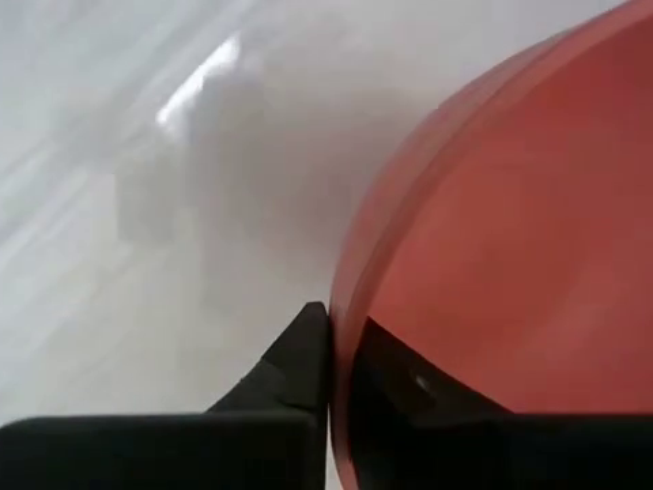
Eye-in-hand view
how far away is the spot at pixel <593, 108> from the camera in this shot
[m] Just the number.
0.120
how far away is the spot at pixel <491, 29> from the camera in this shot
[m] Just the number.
0.176
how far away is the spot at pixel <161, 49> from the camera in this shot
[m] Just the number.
0.155
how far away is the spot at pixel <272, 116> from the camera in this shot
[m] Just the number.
0.167
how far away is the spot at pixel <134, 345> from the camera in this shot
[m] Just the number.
0.175
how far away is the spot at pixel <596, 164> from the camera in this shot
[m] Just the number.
0.126
